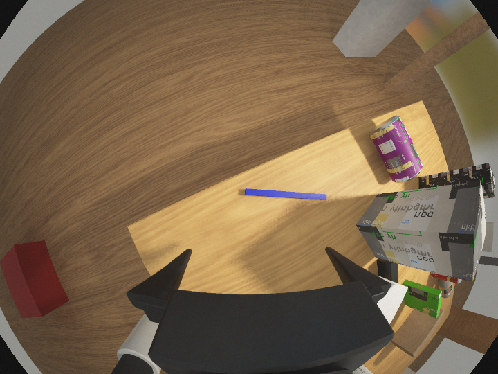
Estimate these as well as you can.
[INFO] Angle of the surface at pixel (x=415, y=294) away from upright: 0°
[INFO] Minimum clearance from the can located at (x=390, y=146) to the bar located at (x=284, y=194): 14.3 cm
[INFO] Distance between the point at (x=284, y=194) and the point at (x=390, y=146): 20.9 cm
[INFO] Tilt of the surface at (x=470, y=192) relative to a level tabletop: 90°
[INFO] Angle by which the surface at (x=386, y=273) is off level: 90°
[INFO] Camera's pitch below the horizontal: 81°
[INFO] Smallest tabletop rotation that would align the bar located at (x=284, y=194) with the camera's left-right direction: 3°
